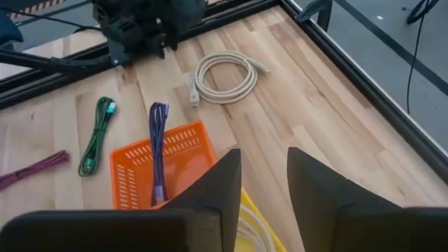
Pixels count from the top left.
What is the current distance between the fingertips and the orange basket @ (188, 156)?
It's 33.9 cm.

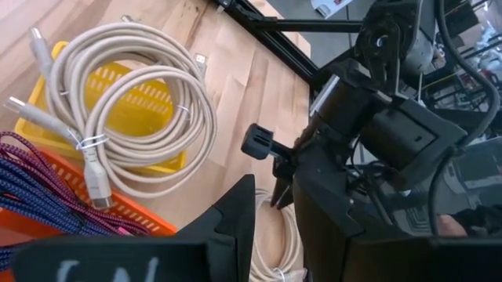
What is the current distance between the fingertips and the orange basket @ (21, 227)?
It's 25.8 cm.

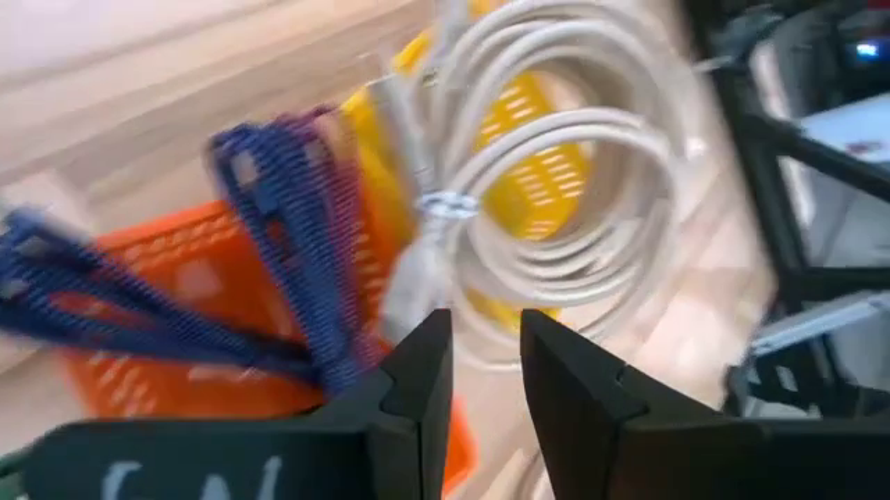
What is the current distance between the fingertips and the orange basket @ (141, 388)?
It's 15.4 cm.

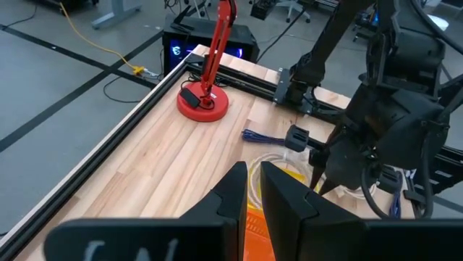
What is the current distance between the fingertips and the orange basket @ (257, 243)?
It's 39.3 cm.

